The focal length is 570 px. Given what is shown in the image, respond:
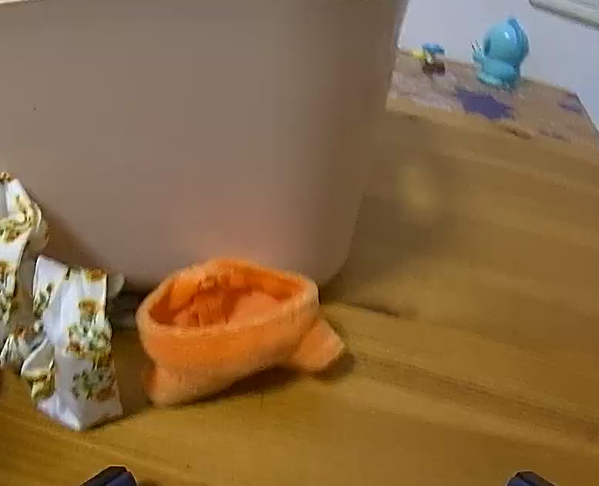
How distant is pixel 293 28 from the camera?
0.149 metres

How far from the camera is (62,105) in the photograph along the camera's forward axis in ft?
0.529

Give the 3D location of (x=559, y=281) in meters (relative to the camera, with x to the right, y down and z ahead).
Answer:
(0.123, 0.015, 0.254)

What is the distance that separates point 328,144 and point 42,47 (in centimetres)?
9.1

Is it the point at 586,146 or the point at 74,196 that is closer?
the point at 74,196

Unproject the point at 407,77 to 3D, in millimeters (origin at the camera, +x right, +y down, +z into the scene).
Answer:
(97, -156, 515)

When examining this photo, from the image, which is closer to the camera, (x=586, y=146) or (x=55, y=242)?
(x=55, y=242)

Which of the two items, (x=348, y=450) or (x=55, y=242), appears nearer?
(x=348, y=450)

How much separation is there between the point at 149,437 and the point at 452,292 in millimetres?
139

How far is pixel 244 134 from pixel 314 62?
30mm

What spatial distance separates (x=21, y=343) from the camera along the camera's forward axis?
16.0 centimetres

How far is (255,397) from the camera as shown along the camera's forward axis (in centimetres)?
18.2

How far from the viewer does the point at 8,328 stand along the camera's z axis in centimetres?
16.0

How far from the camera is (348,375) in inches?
7.63

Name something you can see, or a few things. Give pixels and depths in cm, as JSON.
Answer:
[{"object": "flowered cloth scrunchie", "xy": [42, 295], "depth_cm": 15.4}, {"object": "orange knitted sock", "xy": [233, 322], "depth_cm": 16.7}, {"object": "large beige tub", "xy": [85, 112], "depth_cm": 16.3}, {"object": "blue toy", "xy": [503, 53], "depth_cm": 51.3}, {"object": "wooden table", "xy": [448, 303], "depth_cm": 23.2}]

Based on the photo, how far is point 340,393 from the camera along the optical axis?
18.6cm

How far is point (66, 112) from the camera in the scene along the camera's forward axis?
0.163 metres

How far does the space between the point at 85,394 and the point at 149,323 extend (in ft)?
0.095
